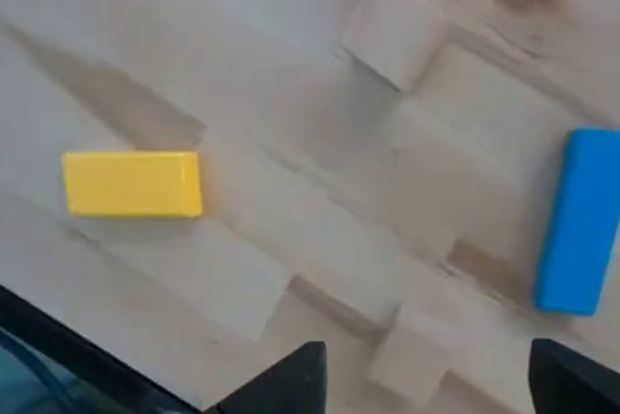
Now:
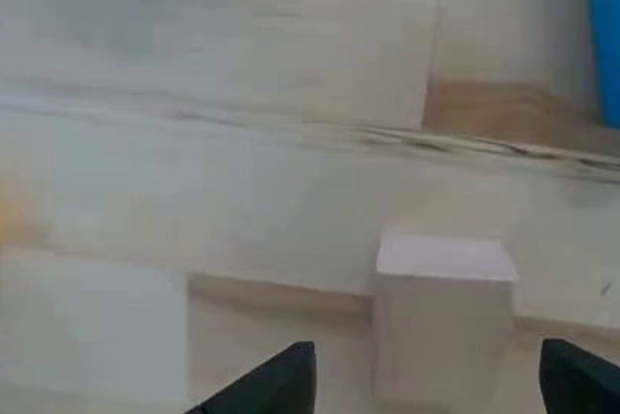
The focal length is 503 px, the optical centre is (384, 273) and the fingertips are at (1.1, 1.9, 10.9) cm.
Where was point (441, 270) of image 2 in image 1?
[423, 331]
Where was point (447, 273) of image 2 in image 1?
[425, 333]
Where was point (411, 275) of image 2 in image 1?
[409, 328]
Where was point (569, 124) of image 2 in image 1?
[516, 290]
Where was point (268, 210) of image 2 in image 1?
[353, 263]
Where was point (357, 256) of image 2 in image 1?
[385, 306]
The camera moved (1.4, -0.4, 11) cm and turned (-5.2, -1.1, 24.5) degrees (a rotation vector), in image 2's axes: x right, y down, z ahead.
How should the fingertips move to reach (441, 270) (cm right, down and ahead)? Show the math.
In image 1: (423, 331)
Lens distortion: small
Corrected for the turn = (423, 331) rotated by (5.2, 1.1, -24.5) degrees = (443, 263)
Shift in y = 263 - 270 = -7 px, too small to triangulate
Depth by eye ≈ 12.4 cm
Right of the camera = (x - centre x) × depth / focal length = (441 - 384) × 12.4 / 503 = 1.4 cm
Down from the camera = (y - centre y) × depth / focal length = (270 - 273) × 12.4 / 503 = -0.1 cm
Offset = (right, down, depth) - fingertips = (1.4, -0.1, 12.4) - (1.1, 1.9, 10.9) = (0.3, -2.0, 1.5) cm
If I closed now, would that point be between the fingertips? no
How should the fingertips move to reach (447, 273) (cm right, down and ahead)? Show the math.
In image 1: (425, 333)
Lens distortion: small
Corrected for the turn = (425, 333) rotated by (5.2, 1.1, -24.5) degrees = (446, 264)
Shift in y = 264 - 273 = -9 px, too small to triangulate
Depth by eye ≈ 12.4 cm
Right of the camera = (x - centre x) × depth / focal length = (447 - 384) × 12.4 / 503 = 1.6 cm
Down from the camera = (y - centre y) × depth / focal length = (273 - 273) × 12.4 / 503 = 0.0 cm
Offset = (right, down, depth) - fingertips = (1.6, 0.0, 12.4) - (1.1, 1.9, 10.9) = (0.5, -1.9, 1.5) cm
If I closed now, would that point be between the fingertips? no
